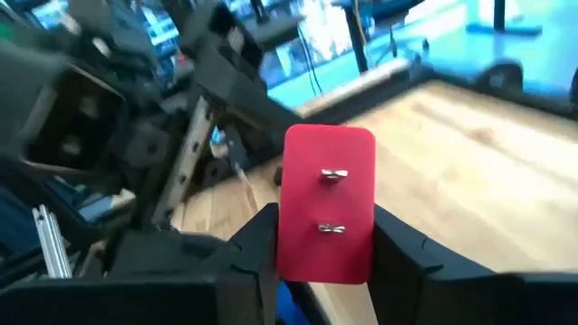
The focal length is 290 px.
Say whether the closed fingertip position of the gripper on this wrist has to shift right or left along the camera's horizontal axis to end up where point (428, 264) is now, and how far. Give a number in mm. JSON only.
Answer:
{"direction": "right", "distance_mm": 18}

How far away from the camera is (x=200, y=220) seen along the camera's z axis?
1.529 feet

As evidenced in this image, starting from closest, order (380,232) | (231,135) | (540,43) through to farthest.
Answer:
(380,232) < (231,135) < (540,43)

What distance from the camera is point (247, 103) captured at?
0.15 meters

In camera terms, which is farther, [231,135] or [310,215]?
[231,135]

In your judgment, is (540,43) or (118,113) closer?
(118,113)

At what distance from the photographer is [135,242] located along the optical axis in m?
0.13

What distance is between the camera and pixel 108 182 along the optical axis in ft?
0.49

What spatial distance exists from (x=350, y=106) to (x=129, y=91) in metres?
0.47

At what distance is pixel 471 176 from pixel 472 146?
0.199ft

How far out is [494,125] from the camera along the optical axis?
0.40 meters

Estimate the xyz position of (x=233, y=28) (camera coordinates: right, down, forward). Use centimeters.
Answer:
(-3.6, -8.0, 17.3)

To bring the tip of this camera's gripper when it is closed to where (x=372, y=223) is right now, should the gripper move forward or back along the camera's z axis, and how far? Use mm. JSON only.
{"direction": "back", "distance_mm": 23}

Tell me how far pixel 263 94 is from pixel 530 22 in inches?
136.86

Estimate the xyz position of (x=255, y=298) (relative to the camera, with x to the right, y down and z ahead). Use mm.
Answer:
(-9, 30, 64)

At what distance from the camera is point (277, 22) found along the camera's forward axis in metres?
0.97

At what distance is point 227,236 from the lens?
0.42m

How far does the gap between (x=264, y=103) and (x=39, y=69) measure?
0.09 m

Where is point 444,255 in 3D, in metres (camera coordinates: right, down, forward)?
(0.034, 0.021, 0.065)

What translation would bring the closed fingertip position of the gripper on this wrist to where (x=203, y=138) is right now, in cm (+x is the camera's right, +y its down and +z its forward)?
(-6.2, -3.2, 5.6)

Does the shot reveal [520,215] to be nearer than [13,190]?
Yes

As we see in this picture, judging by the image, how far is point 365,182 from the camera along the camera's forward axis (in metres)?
0.09

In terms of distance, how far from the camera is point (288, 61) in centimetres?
330.2

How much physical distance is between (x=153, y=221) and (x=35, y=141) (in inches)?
2.48

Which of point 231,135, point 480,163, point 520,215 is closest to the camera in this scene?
point 520,215

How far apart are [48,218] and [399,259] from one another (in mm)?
584

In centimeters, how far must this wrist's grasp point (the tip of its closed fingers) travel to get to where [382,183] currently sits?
29.9
